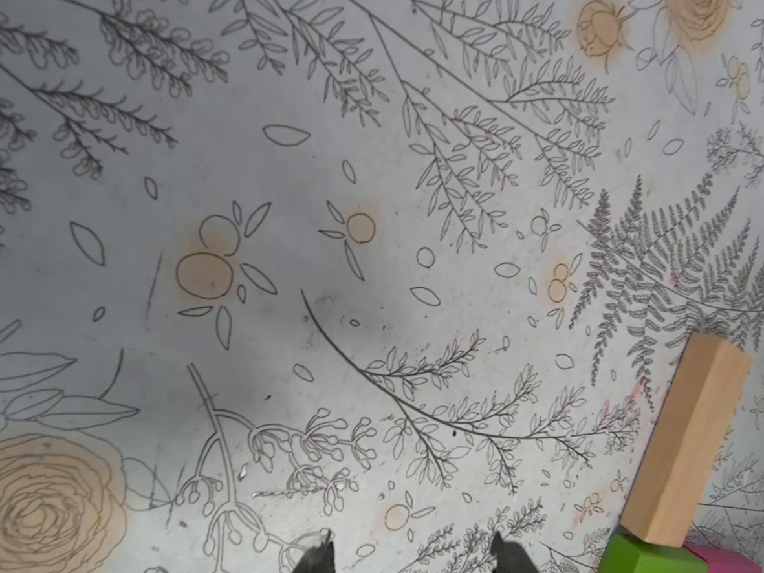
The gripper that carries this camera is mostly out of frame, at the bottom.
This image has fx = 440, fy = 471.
Relative to my gripper, is the long tan wooden block at (708, 384) on the left or the right? -> Right
